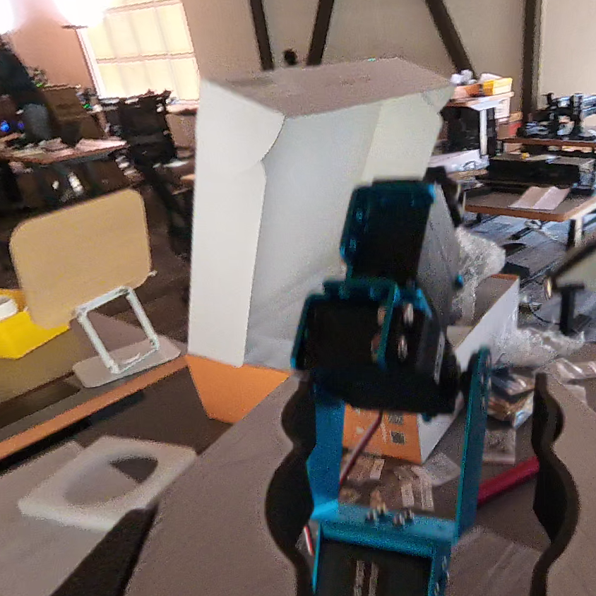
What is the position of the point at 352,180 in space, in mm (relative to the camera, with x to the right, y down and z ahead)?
(81, -149, 821)

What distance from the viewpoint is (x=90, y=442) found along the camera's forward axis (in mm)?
711

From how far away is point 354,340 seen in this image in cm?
16.9

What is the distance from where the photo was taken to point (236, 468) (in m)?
0.100

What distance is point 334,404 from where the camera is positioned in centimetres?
18.7

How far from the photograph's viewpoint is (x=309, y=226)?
78.6 centimetres

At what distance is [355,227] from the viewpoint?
0.611 ft

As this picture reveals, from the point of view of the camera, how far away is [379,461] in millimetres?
559

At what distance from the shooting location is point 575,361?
0.684 metres

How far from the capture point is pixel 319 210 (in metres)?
0.788
